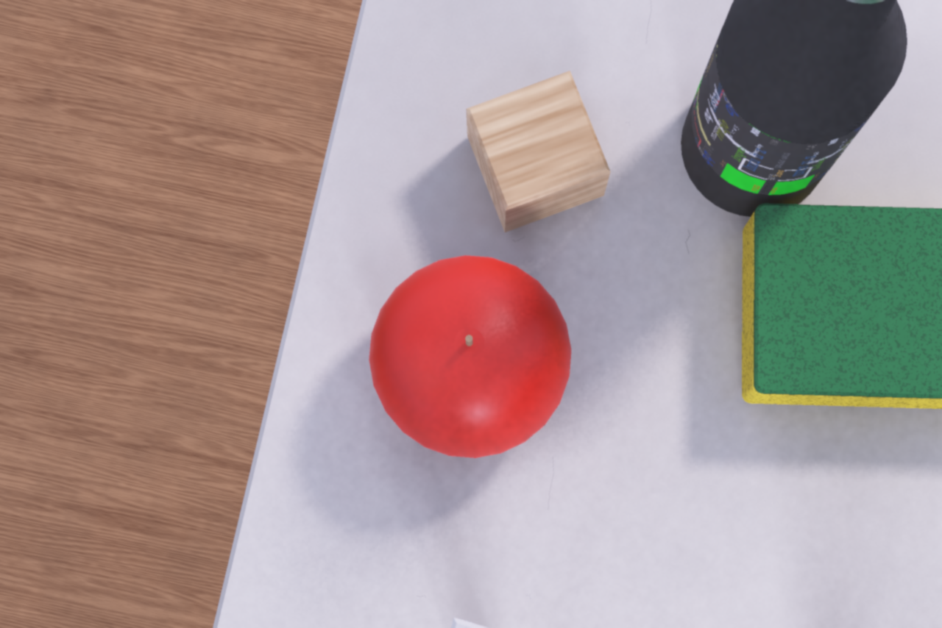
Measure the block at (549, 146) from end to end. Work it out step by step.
Real size ≈ 4.7 cm
Edge pixels: (481, 172), (593, 130)
Apparent size = sqrt((593 - 481)^2 + (172 - 130)^2) = 120 px
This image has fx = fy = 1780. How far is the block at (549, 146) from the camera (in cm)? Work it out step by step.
Depth = focal length * real size / apparent size = 1780 * 4.7 / 120 = 69.7 cm
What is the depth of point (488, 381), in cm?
63.8
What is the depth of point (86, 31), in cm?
167.6
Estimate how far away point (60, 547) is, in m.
1.597
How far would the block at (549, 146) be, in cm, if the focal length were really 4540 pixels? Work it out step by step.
Depth = focal length * real size / apparent size = 4540 * 4.7 / 120 = 177.8 cm
